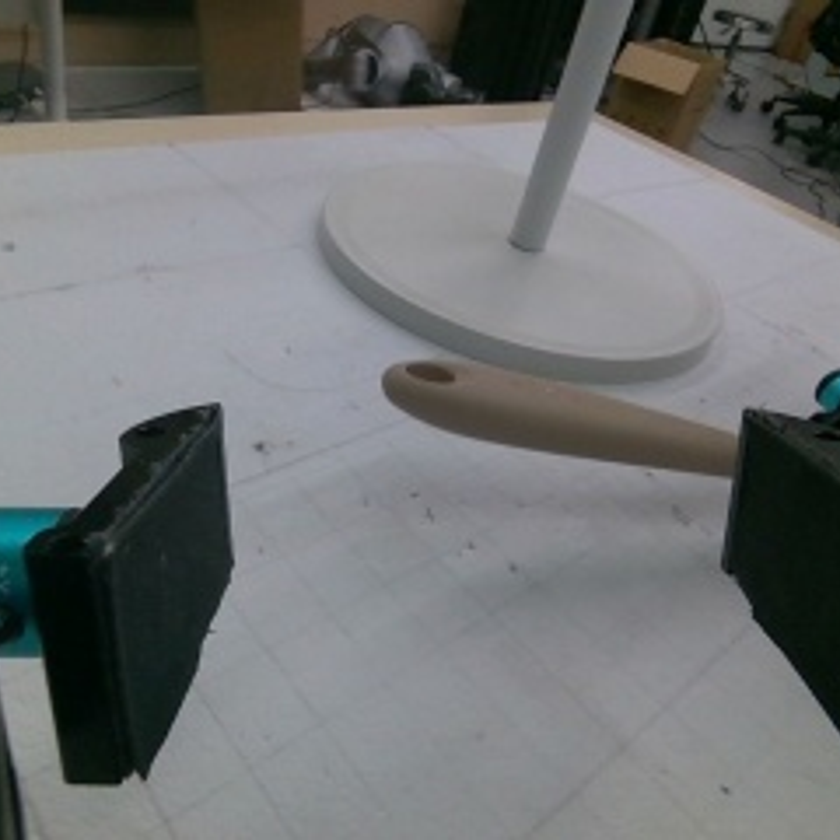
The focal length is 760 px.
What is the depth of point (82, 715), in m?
0.070
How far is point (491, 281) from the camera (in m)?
0.352
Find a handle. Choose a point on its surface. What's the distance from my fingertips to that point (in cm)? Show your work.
Where the fingertips would meet: at (471, 469), depth ≈ 11.4 cm
Handle: at (558, 418), depth ≈ 20.5 cm
Ahead = object depth - fingertip depth = 20.5 - 11.4 = 9.1 cm
Right of the fingertips ≈ 3.1 cm
Down from the fingertips ≈ -0.8 cm
Straight-line distance = √(ahead² + right² + down²) = √(9.1² + 3.1² + (-0.8)²) = 9.6 cm
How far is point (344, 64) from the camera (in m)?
2.425
